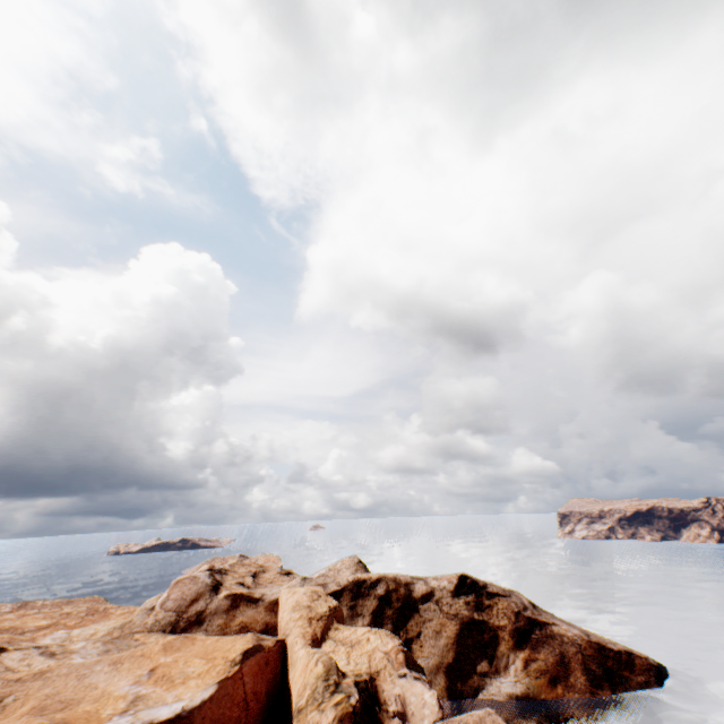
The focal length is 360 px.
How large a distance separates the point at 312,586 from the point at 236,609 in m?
8.29

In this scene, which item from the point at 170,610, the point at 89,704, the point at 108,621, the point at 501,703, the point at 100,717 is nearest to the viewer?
the point at 100,717

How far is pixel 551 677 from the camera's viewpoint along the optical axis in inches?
1382

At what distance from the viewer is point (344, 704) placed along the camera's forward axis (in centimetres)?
2148

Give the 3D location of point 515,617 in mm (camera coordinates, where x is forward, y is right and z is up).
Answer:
(38906, 16474, -27417)

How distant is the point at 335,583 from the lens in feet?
135

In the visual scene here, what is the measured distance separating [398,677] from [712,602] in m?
69.4

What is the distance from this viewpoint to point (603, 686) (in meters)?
34.6

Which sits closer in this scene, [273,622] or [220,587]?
[273,622]

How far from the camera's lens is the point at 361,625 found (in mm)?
37969

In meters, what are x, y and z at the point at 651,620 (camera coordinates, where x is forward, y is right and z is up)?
(53.56, 42.77, -38.25)

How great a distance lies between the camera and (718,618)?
53.6 metres

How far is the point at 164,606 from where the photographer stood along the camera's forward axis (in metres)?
38.9

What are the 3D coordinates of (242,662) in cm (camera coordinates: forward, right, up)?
(2298, -758, -1907)

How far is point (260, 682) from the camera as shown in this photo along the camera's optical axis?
2381 centimetres

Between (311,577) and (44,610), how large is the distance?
31024mm

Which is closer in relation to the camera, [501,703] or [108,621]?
[501,703]

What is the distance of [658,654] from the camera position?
42344 millimetres

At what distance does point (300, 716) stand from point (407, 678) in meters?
7.93

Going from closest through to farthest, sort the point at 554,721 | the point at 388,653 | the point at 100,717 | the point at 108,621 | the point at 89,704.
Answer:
the point at 100,717 < the point at 89,704 < the point at 388,653 < the point at 554,721 < the point at 108,621

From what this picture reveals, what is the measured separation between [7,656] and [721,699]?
190ft

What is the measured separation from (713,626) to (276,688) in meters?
61.9

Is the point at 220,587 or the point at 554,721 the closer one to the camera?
the point at 554,721
